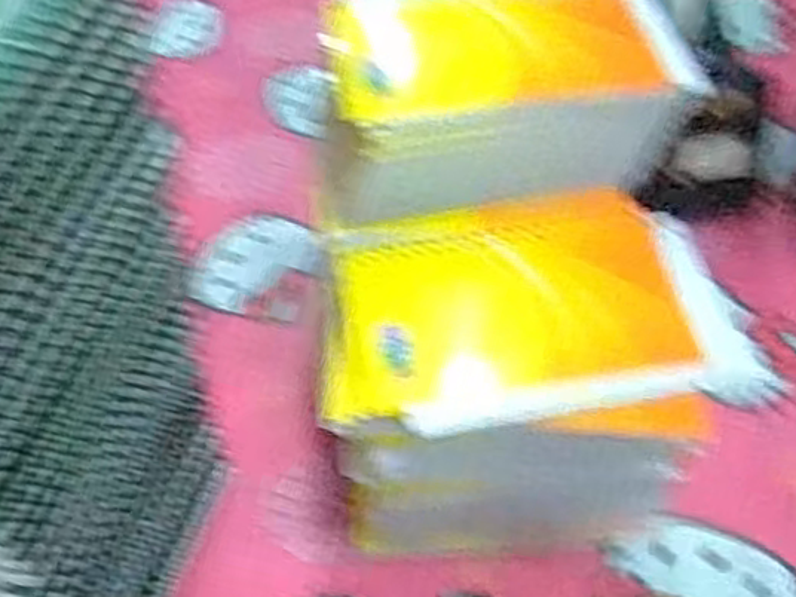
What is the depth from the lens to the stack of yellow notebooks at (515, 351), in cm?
43.3
